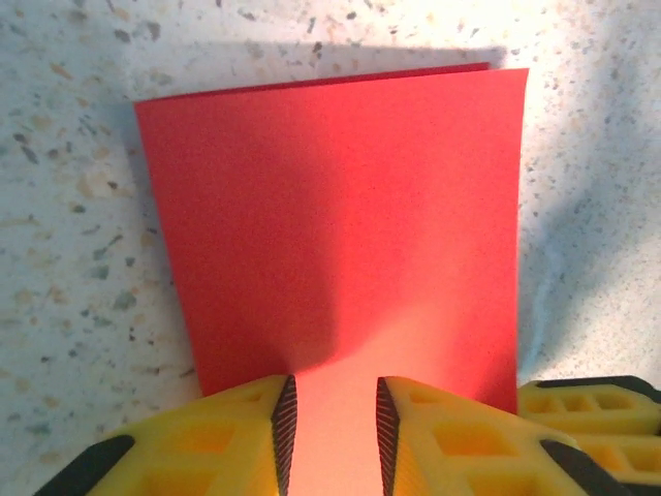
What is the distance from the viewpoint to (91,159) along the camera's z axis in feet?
0.205

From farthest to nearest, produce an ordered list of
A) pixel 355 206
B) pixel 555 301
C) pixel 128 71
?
pixel 555 301 → pixel 355 206 → pixel 128 71

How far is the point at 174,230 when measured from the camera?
71 millimetres

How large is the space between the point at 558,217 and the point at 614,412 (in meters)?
0.073

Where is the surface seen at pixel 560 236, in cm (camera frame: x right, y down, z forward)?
(9.7, -0.5, 16.8)

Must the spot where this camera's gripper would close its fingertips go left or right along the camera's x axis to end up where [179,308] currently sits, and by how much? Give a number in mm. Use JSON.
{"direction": "left", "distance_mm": 31}

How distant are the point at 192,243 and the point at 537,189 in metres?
0.125

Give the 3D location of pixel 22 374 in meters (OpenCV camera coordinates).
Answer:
(-0.051, 0.021, 0.066)

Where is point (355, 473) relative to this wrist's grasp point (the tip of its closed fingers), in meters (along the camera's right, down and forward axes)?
(0.006, 0.032, 0.023)

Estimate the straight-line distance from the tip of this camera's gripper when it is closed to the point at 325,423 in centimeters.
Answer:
1.5

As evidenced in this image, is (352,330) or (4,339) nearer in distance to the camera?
(4,339)

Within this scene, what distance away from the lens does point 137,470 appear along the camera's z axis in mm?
56

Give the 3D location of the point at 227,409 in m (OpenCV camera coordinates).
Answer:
(-0.019, 0.029, 0.072)

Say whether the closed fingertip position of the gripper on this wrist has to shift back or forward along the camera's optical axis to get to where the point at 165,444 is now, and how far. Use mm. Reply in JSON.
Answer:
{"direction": "back", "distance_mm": 31}

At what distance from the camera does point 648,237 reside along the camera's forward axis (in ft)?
0.784

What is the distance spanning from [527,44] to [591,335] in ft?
0.602

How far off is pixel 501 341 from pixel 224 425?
97mm

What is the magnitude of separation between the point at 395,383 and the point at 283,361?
0.025 meters

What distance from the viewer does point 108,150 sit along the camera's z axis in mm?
63

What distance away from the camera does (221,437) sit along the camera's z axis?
7.1cm

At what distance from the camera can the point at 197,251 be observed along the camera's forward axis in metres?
0.075

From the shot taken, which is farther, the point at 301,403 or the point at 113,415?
the point at 301,403

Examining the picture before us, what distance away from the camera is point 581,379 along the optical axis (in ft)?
0.506

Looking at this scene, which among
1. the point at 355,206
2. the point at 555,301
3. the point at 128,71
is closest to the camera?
the point at 128,71

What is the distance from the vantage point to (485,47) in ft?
0.353

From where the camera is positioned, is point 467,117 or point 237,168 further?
point 467,117

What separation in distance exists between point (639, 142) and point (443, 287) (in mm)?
154
